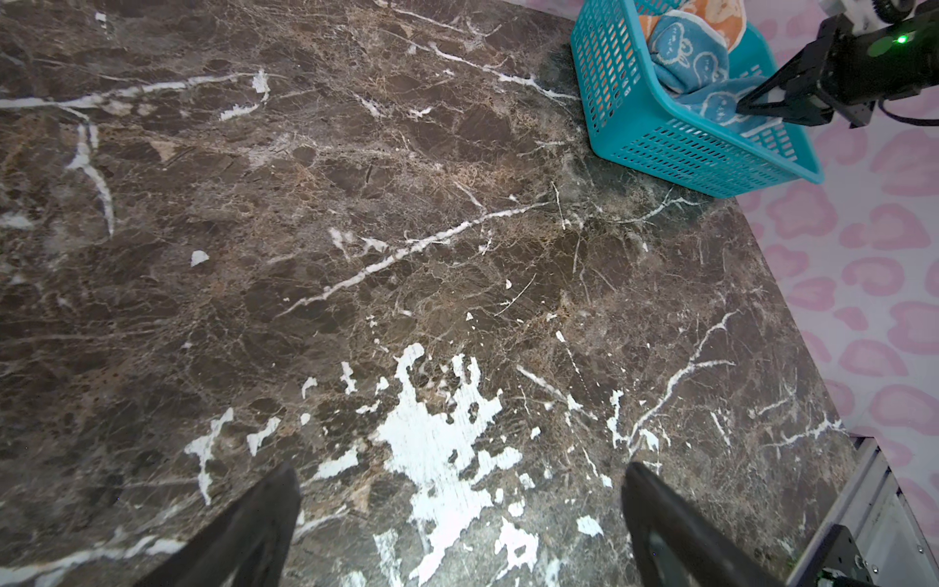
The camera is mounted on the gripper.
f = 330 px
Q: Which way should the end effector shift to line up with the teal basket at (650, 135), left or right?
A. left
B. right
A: B.
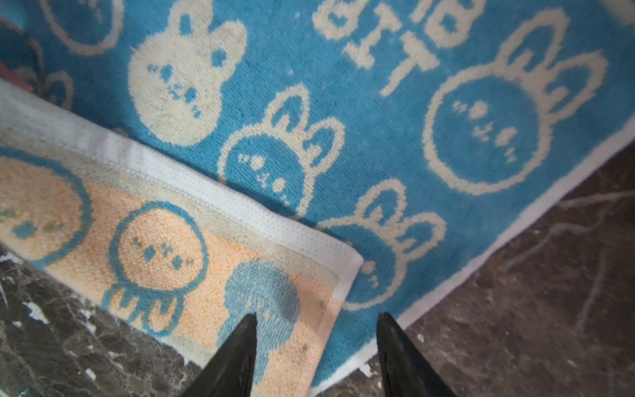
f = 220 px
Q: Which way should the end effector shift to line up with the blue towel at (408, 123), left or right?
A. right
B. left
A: A.
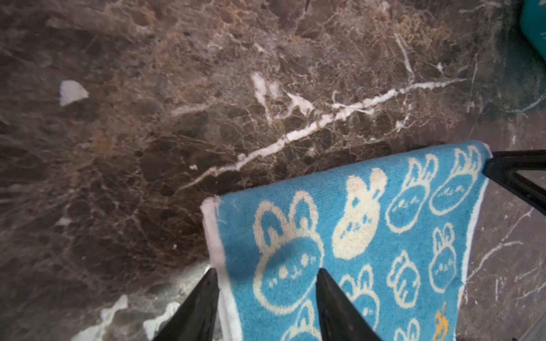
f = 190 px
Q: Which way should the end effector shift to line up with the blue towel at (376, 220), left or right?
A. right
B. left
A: A.
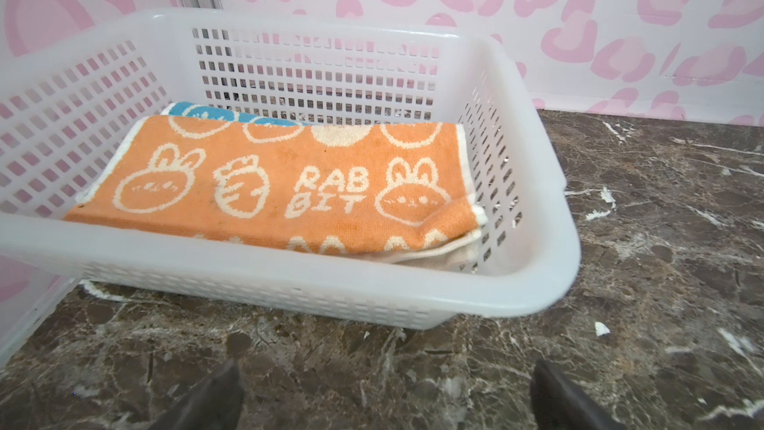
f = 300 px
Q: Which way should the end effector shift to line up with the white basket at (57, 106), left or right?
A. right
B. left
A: B.
